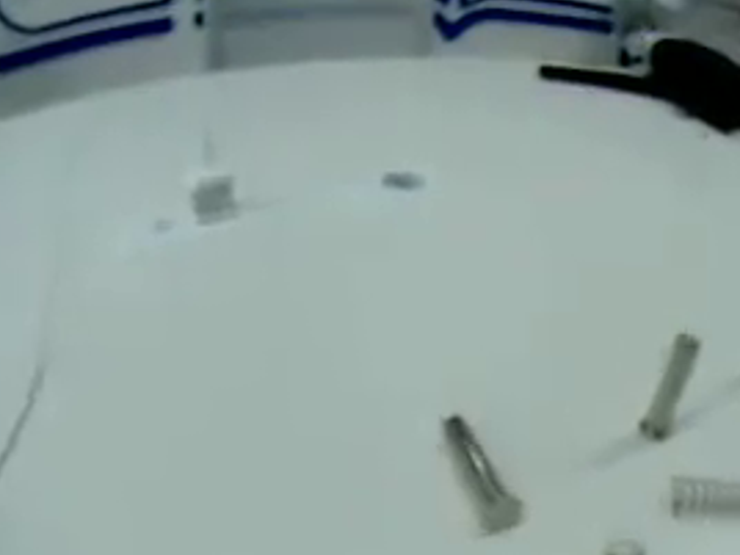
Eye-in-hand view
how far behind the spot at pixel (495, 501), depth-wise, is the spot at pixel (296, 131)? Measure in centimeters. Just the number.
42.3
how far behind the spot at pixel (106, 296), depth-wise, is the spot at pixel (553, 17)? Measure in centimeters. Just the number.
191.5
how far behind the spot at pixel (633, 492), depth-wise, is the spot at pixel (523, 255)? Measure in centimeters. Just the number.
18.3
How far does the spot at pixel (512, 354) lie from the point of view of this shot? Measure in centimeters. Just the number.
31.1
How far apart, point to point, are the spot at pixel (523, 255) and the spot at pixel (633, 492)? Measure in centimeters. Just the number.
21.4
